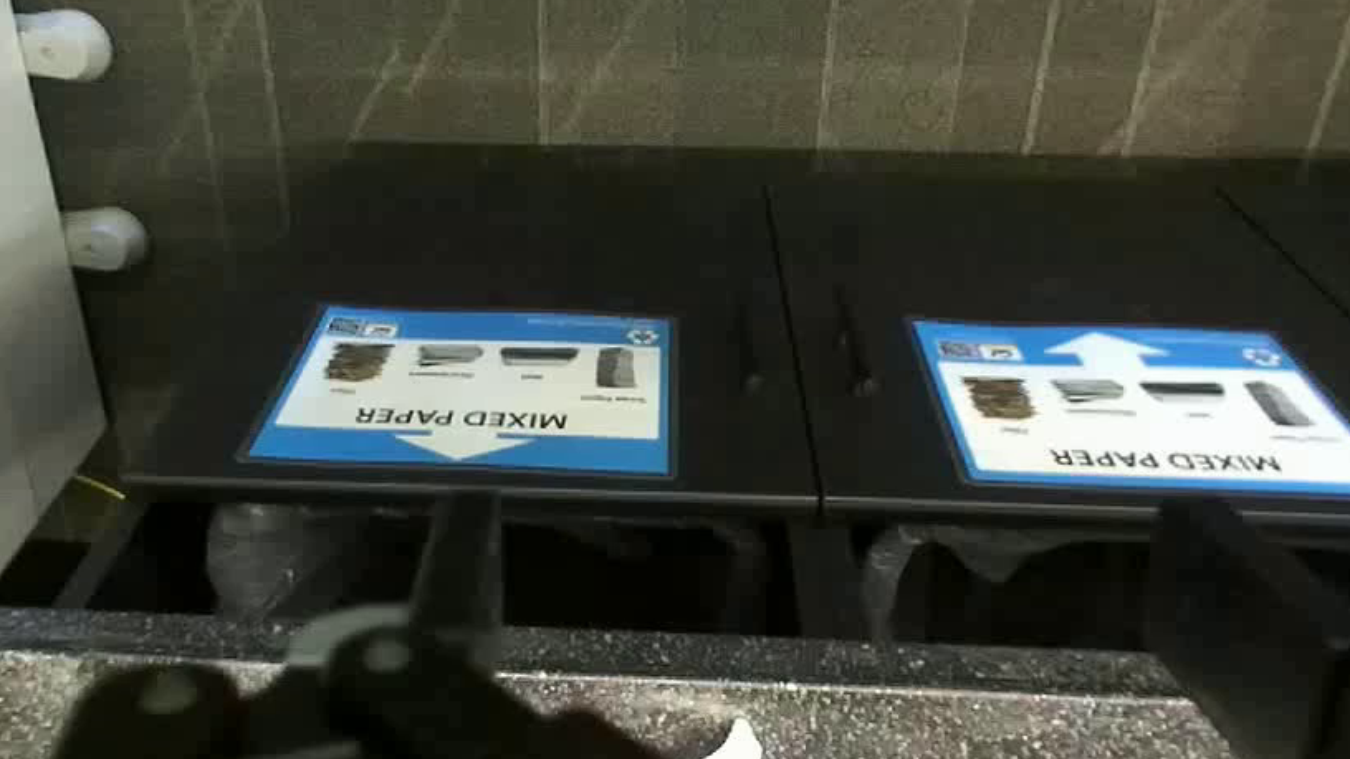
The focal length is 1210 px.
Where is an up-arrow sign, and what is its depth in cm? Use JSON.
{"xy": [1104, 351], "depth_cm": 89.3}
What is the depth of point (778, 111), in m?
1.303
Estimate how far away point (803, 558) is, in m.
0.736
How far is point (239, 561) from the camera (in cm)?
83.8
